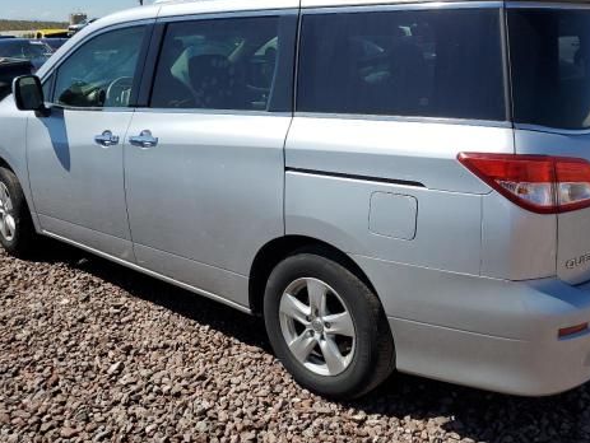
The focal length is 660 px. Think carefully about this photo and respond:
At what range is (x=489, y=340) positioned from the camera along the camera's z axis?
8.31 ft

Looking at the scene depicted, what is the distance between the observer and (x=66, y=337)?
3.99 meters

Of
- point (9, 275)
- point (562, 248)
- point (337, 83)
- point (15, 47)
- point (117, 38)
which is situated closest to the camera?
point (562, 248)

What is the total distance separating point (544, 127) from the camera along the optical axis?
2.40 metres

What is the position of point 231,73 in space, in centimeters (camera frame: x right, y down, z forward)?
(-33, -77, 343)

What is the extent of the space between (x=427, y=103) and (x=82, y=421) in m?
2.13

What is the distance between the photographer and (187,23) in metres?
3.70

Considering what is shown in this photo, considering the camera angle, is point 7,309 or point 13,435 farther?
point 7,309

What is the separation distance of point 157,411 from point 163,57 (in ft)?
6.32

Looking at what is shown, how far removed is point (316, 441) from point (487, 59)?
1760 mm

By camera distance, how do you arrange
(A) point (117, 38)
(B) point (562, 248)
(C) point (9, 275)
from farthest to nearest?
(C) point (9, 275)
(A) point (117, 38)
(B) point (562, 248)

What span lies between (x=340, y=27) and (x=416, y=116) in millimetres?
625

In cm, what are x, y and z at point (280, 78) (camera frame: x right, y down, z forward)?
(-7, -68, 314)

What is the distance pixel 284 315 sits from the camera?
324 centimetres

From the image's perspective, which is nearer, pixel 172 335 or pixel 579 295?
pixel 579 295

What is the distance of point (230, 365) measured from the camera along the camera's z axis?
357 centimetres

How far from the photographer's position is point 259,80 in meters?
3.27

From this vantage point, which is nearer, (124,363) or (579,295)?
(579,295)

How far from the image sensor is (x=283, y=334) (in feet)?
10.7

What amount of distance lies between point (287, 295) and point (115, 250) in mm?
1492

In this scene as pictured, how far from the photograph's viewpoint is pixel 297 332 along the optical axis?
3.27 m

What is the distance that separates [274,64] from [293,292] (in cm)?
110

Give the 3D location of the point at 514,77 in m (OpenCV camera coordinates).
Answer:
(0.82, -0.54, 2.42)
